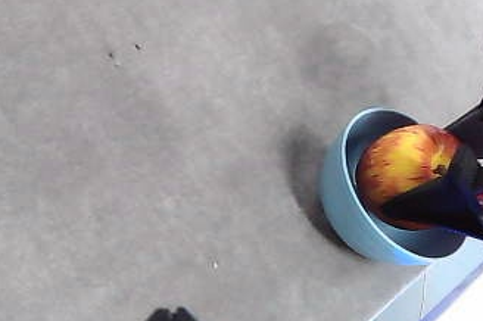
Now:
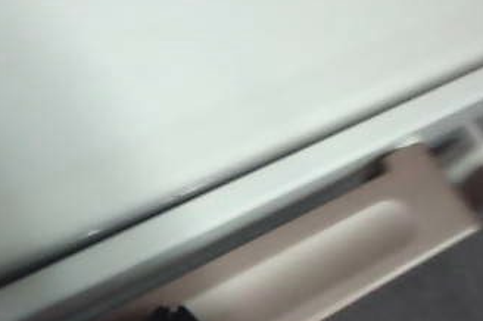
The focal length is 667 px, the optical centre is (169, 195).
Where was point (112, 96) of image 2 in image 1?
out of view
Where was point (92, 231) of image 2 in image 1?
out of view
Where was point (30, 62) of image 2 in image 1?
out of view
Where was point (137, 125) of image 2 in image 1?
out of view
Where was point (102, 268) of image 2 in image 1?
out of view
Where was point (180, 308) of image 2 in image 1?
on the gripper
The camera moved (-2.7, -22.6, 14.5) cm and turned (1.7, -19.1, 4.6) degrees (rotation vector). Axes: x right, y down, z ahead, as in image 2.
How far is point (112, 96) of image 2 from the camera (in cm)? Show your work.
In image 1: out of view, so can't triangulate
Estimated depth ≈ 14.8 cm
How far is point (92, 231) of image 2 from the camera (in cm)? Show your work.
In image 1: out of view, so can't triangulate
Estimated depth ≈ 13.2 cm
